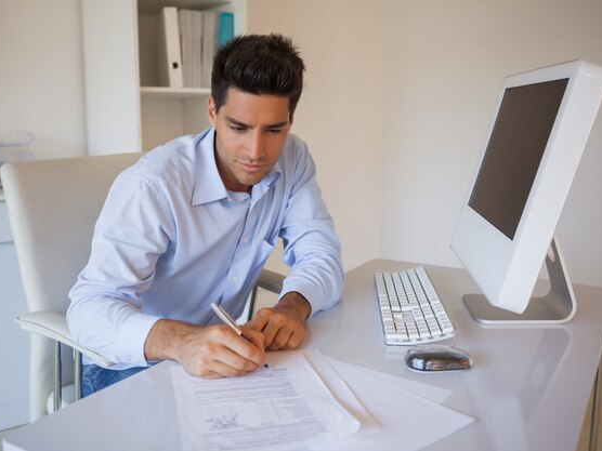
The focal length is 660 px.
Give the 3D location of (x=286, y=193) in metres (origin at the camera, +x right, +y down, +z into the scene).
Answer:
(-0.04, -0.08, 1.61)

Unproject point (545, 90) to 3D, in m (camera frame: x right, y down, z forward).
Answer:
(0.42, -0.24, 1.15)

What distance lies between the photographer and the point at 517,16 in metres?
2.99

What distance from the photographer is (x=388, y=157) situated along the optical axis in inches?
146

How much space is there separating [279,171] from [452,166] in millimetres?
2009

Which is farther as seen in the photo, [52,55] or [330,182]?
[330,182]

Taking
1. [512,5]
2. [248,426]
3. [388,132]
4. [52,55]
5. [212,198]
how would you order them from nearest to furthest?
[248,426] → [212,198] → [52,55] → [512,5] → [388,132]

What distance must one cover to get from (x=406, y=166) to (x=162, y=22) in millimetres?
1693

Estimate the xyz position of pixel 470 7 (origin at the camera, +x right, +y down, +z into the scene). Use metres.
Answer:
(0.82, -1.06, 3.19)

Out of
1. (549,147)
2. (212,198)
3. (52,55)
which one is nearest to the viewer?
(549,147)

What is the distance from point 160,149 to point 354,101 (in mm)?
2231

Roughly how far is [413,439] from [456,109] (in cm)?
270

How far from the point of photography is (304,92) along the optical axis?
329 centimetres

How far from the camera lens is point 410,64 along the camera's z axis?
3497mm

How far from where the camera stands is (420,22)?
135 inches

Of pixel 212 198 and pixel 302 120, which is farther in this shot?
pixel 302 120

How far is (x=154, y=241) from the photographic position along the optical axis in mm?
1304

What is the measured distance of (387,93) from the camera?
144 inches

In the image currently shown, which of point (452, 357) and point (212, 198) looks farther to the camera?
point (212, 198)

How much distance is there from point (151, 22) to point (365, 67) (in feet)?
4.47

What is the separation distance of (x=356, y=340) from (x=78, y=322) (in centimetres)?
50

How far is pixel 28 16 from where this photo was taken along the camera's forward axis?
8.07 feet

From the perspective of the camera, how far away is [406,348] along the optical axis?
3.73ft
